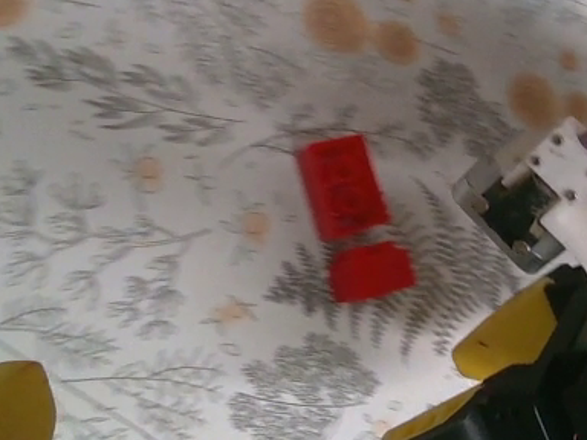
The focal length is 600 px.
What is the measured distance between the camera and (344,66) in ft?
1.10

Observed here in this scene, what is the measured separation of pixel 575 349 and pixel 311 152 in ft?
0.51

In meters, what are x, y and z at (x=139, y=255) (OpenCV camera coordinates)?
(-0.070, 0.016, 0.280)

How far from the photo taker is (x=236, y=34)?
315 millimetres

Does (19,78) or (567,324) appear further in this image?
(19,78)

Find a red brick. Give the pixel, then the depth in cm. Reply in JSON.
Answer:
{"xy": [340, 184], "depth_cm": 29.7}

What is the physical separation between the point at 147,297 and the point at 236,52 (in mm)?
133

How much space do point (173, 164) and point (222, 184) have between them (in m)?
0.03

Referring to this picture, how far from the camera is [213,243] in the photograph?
292 mm

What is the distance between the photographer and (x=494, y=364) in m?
0.28

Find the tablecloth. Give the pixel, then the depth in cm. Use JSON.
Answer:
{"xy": [116, 104], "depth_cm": 28.7}

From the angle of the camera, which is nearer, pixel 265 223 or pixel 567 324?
pixel 567 324

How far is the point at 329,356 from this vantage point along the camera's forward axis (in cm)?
30.3

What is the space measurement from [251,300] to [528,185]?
0.15 metres

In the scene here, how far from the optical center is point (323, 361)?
30.2cm

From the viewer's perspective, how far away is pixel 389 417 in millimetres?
309

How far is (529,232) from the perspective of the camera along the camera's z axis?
0.18 metres

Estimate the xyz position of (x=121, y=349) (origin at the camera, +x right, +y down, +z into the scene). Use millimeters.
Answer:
(-75, 56, 271)

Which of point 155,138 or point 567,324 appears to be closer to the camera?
point 567,324
